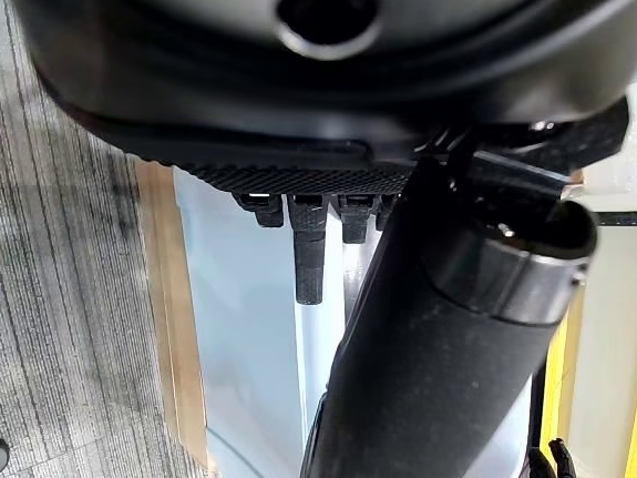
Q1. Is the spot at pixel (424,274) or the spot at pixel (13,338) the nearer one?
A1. The spot at pixel (424,274).

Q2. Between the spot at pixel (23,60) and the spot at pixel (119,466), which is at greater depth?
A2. The spot at pixel (119,466) is the more distant one.

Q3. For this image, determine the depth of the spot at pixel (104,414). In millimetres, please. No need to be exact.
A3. The spot at pixel (104,414) sits about 513 millimetres away.

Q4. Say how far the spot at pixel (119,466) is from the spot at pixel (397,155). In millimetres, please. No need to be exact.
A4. Looks like 673 millimetres.

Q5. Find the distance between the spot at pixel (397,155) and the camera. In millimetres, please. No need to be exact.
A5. 65 millimetres, roughly.

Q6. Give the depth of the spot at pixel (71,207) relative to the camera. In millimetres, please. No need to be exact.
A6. That's 483 millimetres.

